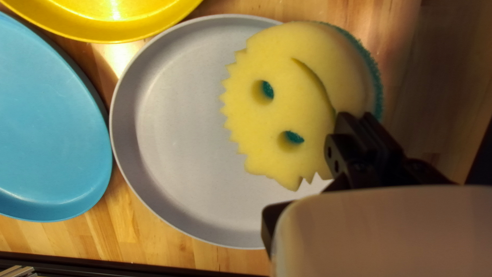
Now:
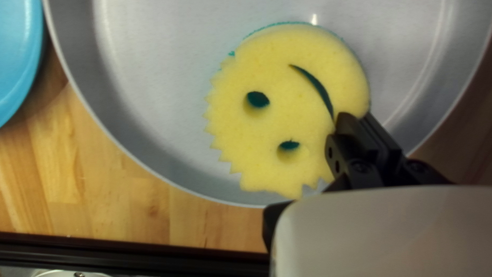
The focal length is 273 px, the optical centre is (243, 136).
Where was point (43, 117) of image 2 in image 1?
[114, 194]
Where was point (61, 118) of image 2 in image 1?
[123, 195]
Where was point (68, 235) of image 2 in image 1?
[132, 262]
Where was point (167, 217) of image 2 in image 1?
[192, 251]
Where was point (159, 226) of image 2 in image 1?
[187, 256]
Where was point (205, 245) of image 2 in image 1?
[219, 269]
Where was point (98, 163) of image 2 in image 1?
[146, 219]
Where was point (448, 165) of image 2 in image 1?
hidden
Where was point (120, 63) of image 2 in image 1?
[153, 165]
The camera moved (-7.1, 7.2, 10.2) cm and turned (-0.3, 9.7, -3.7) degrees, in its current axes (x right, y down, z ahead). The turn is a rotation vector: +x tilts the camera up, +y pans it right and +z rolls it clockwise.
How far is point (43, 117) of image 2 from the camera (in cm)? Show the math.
Same point in image 1: (114, 194)
Lens distortion: small
With the camera's turn undone = (114, 194) rotated by (0.3, -9.7, 3.7) degrees = (48, 188)
Shift in y = 188 - 117 = 71 px
Pixels from centre = 188 - 136 = 52 px
Depth = (focal length × move down - pixels from centre × move ahead) / shift = (273 × 7.2 - 52 × 10.2) / 71 = (1965.6 - 530.4) / 71 = 1435.2 / 71 = 20.2 cm
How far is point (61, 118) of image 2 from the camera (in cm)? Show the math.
Same point in image 1: (123, 195)
Lens distortion: small
With the camera's turn undone = (123, 195) rotated by (0.3, -9.7, 3.7) degrees = (59, 189)
Shift in y = 189 - 118 = 71 px
Pixels from centre = 189 - 136 = 53 px
Depth = (focal length × move down - pixels from centre × move ahead) / shift = (273 × 7.2 - 53 × 10.2) / 71 = (1965.6 - 540.6) / 71 = 1425 / 71 = 20.1 cm
